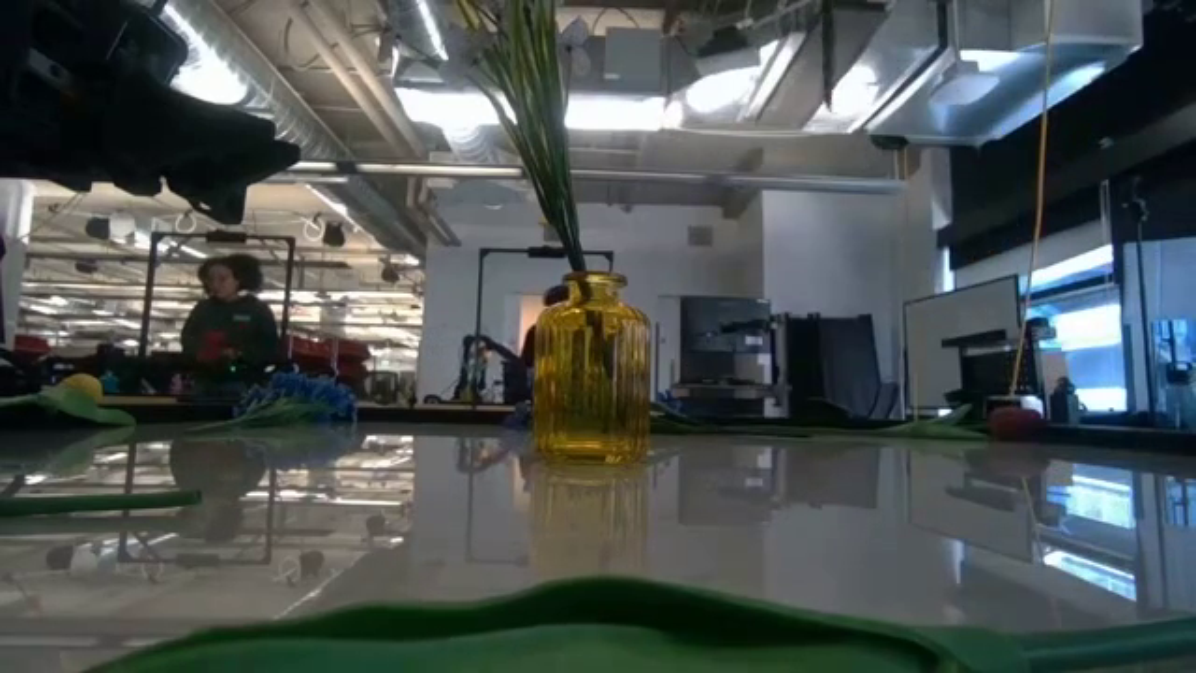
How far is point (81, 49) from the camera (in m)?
0.35
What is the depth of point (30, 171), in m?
0.36
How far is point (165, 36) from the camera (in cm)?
38.8
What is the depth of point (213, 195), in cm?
39.9
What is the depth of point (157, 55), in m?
0.39
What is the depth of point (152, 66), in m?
0.39
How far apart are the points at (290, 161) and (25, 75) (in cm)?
12.7
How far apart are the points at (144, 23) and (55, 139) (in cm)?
11.3
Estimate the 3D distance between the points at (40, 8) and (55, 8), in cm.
0.9
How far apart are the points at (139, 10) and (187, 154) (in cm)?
10.3
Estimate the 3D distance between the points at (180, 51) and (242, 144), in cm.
11.2
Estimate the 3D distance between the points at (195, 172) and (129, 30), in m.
0.09
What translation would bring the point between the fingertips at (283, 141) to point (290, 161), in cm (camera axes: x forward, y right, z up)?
1.4, -0.2, -0.9
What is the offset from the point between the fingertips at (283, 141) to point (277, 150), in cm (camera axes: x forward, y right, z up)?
1.4, -1.1, -0.2
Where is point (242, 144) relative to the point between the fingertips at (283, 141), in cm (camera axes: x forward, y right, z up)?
-1.8, -1.5, -0.8
